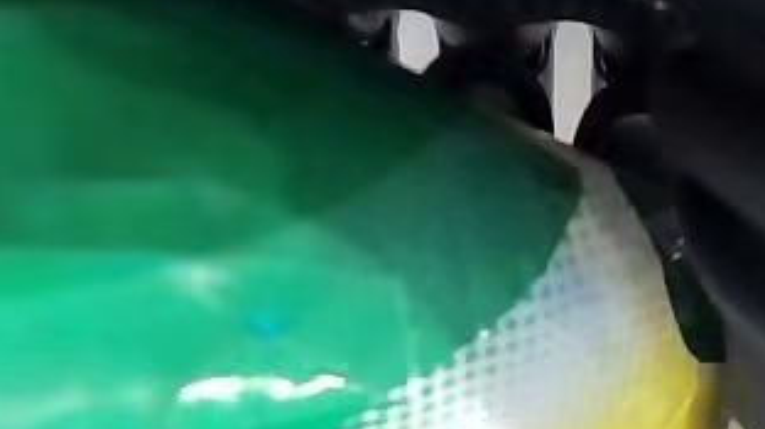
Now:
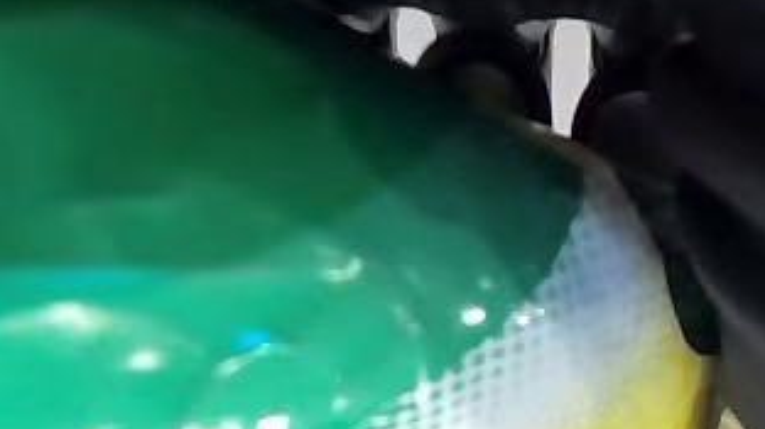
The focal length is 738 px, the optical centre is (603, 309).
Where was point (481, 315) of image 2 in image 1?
moved
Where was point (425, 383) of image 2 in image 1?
moved
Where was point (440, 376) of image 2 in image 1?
moved
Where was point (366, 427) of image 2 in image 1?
moved
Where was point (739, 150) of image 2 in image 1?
on the gripper
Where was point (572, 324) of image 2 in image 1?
moved
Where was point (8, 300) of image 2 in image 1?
moved
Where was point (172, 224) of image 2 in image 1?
moved
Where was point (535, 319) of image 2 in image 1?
moved
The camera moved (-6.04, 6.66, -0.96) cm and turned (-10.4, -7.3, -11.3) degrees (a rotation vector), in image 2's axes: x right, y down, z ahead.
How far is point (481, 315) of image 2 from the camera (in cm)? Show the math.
In image 1: it moved, so can't triangulate
Estimated depth ~ 6.6 cm
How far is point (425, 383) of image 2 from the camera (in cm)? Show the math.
In image 1: it moved, so can't triangulate
Estimated depth ~ 6.3 cm
